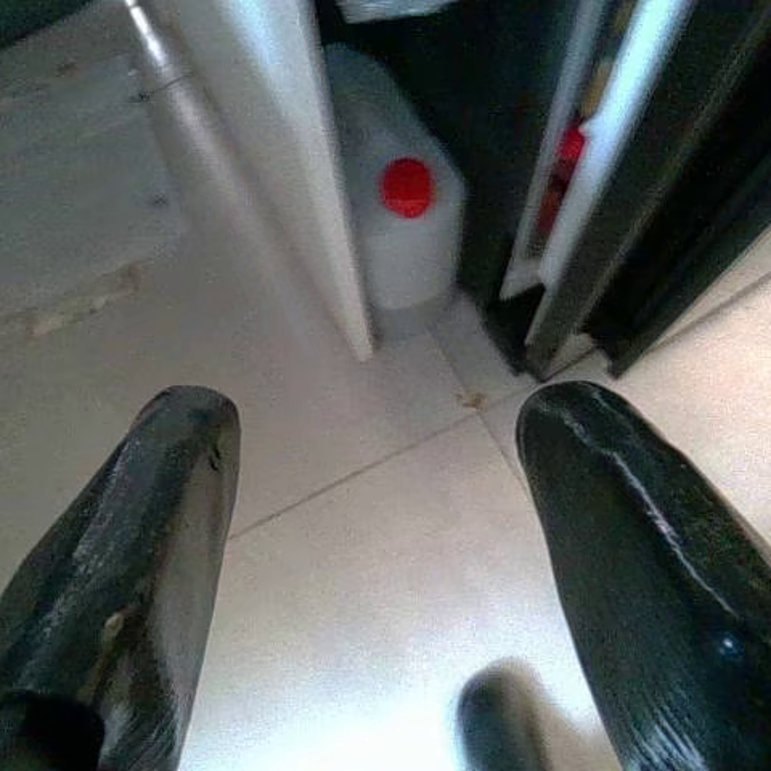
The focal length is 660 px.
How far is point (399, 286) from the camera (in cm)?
58.4
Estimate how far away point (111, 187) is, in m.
0.824
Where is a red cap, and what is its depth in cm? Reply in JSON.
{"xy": [407, 183], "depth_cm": 48.3}
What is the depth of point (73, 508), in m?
0.070
